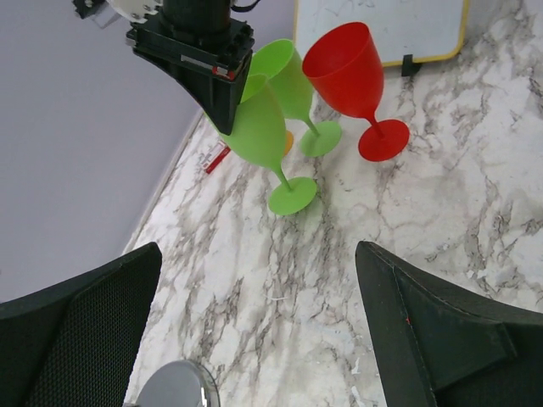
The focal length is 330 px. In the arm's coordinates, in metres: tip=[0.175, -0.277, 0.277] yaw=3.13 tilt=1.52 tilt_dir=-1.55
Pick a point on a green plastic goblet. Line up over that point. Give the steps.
Green plastic goblet: at (299, 93)
Going straight down, the gripper lands at: (407, 359)
Error right in the image ≈ -0.035 m
Error up in the image ≈ 0.313 m
Image right, in the arm's axes = (cos(yaw), sin(yaw)) = (cos(3.13), sin(3.13)) = (-1.000, 0.012)
Image up, in the arm's axes = (-sin(yaw), cos(yaw)) = (-0.012, -1.000)
Move = error right × image right + error up × image up = -0.035 × (-1.000, 0.012) + 0.313 × (-0.012, -1.000) = (0.031, -0.313) m
Target = tip + move = (0.175, -0.277) + (0.031, -0.313) = (0.206, -0.590) m
Distance to move = √(0.031² + (-0.313)²) = 0.315 m
Lined up before moving (within 0.02 m)? 0.315 ≥ 0.02, so no
